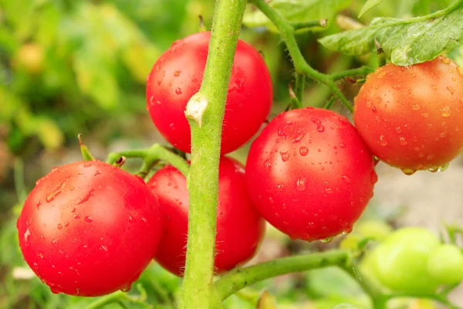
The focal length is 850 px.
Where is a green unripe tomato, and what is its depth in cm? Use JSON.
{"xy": [407, 260], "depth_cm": 40.2}
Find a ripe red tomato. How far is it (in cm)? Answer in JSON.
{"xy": [89, 229], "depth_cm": 25.7}
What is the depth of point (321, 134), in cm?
26.9
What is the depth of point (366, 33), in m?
0.271
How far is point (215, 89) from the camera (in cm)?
24.8
